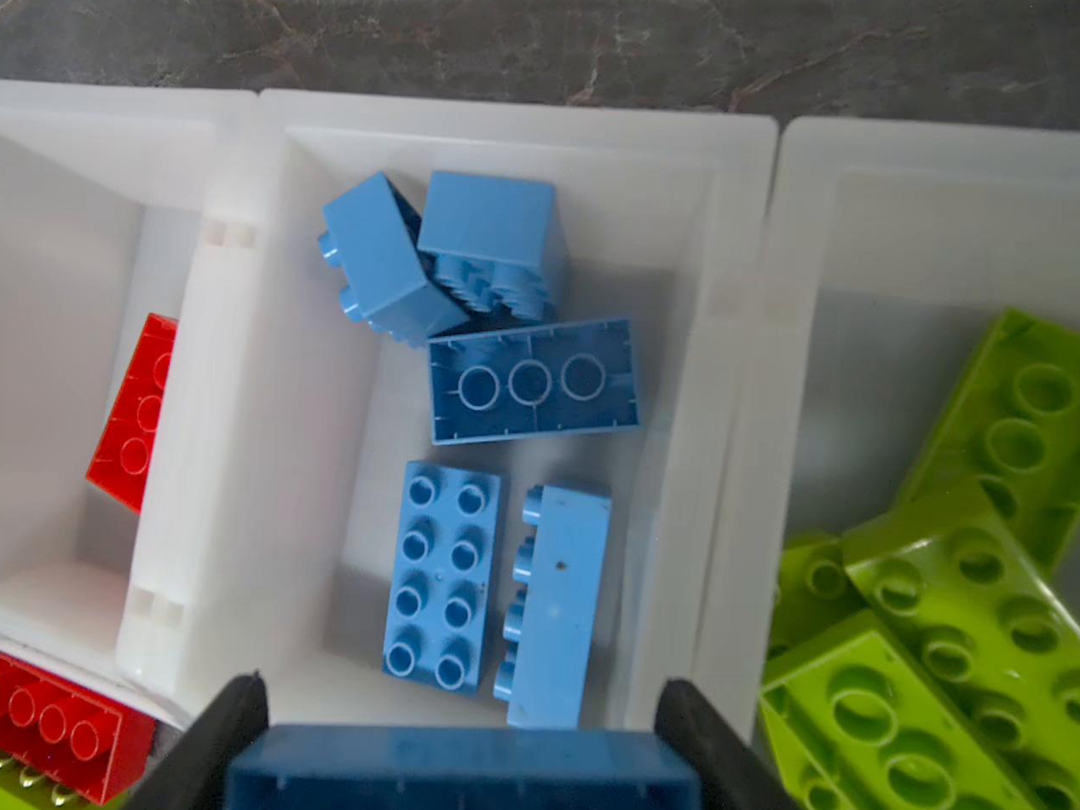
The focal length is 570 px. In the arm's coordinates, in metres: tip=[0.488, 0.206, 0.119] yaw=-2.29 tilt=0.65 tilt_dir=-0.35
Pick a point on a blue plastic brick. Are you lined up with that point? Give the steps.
Blue plastic brick: pixel (544, 379)
Going straight down, the gripper lands at: (454, 705)
Offset right in the picture ≈ 0.006 m
Offset up in the picture ≈ 0.060 m
Picture right, in the arm's axes = (cos(yaw), sin(yaw)) = (cos(-2.29), sin(-2.29)) = (-0.659, -0.752)
Picture up, in the arm's axes = (-sin(yaw), cos(yaw)) = (0.752, -0.659)
Move = offset right · picture right + offset up · picture up = 0.006 · (-0.659, -0.752) + 0.060 · (0.752, -0.659) = (0.041, -0.044) m
New position = tip + move = (0.488, 0.206) + (0.041, -0.044) = (0.529, 0.162) m
Length of the move = √(0.041² + (-0.044)²) = 0.060 m
Lined up (within 0.02 m)? 0.060 ≥ 0.02, so no
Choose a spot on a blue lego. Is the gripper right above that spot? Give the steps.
Blue lego: pixel (390, 297)
Going straight down, the gripper lands at: (454, 705)
Offset right in the picture ≈ -0.026 m
Offset up in the picture ≈ 0.075 m
Picture right, in the arm's axes = (cos(yaw), sin(yaw)) = (cos(-2.29), sin(-2.29)) = (-0.659, -0.752)
Picture up, in the arm's axes = (-sin(yaw), cos(yaw)) = (0.752, -0.659)
Move = offset right · picture right + offset up · picture up = -0.026 · (-0.659, -0.752) + 0.075 · (0.752, -0.659) = (0.074, -0.030) m
New position = tip + move = (0.488, 0.206) + (0.074, -0.030) = (0.562, 0.176) m
Length of the move = √(0.074² + (-0.030)²) = 0.080 m
Lined up (within 0.02 m)? 0.080 ≥ 0.02, so no
